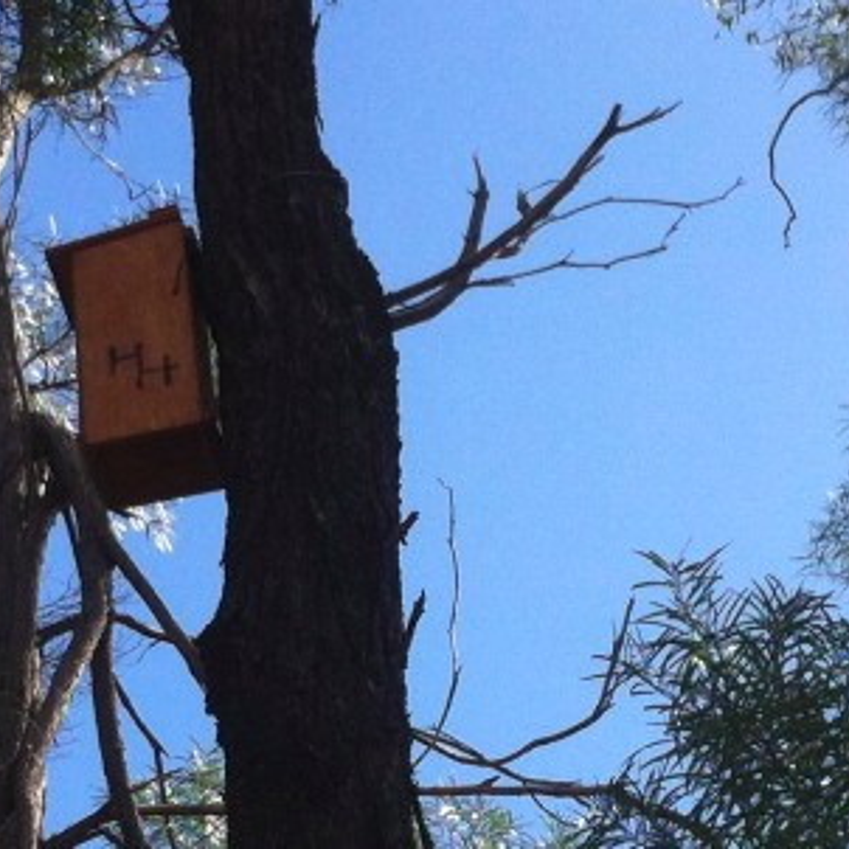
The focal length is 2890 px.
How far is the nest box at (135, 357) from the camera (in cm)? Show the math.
Endpoints: (116, 227), (162, 502)
Physical size: about 32.3 cm
Size in pixels = sqrt((162 - 116)^2 + (502 - 227)^2) = 279 px
Depth = focal length * physical size / size in pixels = 2890 * 32.3 / 279 = 334.6 cm
